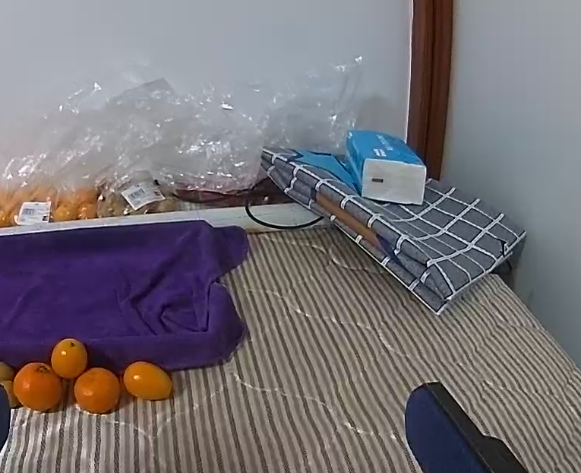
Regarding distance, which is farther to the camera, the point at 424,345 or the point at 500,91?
the point at 500,91

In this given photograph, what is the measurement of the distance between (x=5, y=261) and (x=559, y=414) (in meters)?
0.649

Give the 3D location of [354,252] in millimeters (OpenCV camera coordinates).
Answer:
(81, 19, 590)

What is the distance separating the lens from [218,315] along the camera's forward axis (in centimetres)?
42.1

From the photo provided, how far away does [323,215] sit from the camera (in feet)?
1.907

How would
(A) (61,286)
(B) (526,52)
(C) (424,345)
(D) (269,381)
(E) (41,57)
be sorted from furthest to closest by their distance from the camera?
(E) (41,57)
(B) (526,52)
(A) (61,286)
(C) (424,345)
(D) (269,381)

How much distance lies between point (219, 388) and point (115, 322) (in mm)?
134

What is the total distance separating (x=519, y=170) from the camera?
0.608 meters

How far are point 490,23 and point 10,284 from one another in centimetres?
74.5

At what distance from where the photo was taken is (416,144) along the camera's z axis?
81.6 centimetres

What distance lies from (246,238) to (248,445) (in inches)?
10.76

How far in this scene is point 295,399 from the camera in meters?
0.385

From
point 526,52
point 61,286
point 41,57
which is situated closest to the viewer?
point 61,286

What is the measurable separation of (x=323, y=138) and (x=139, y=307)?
407mm

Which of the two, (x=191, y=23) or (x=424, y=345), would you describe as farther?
(x=191, y=23)

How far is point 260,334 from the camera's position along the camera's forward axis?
45.1 centimetres

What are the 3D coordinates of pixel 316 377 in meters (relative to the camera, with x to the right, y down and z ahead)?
(0.026, 0.125, 0.407)

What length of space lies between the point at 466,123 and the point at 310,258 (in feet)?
1.223

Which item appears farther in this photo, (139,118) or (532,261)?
(139,118)

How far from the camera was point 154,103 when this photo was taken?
660mm

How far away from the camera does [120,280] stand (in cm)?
50.2

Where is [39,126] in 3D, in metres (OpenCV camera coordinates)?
(-0.376, -0.173, 0.626)

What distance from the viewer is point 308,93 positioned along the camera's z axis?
720 mm
